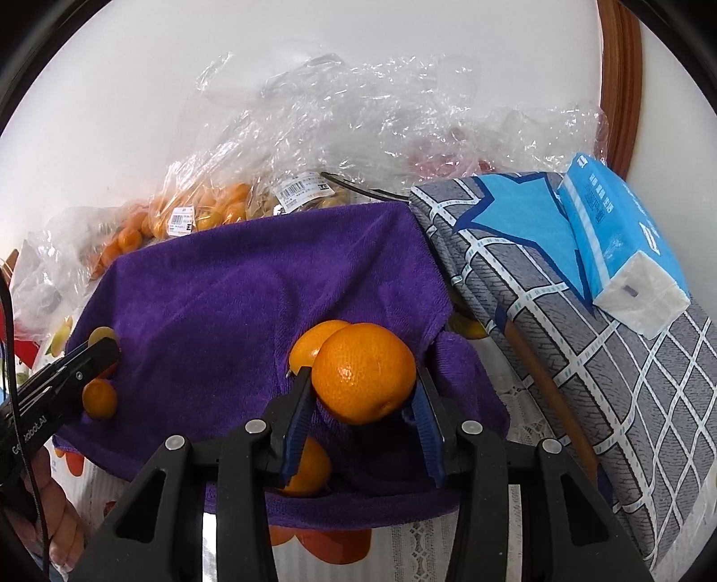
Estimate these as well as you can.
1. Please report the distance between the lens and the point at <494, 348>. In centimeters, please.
The depth is 16 centimeters.
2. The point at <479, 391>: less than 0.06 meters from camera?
nope
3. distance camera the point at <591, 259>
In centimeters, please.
It's 14 centimeters away.
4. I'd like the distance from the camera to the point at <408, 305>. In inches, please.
I'd estimate 6 inches.
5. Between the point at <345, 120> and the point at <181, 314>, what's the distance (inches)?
About 10 inches apart.
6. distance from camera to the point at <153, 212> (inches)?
12 inches or so.
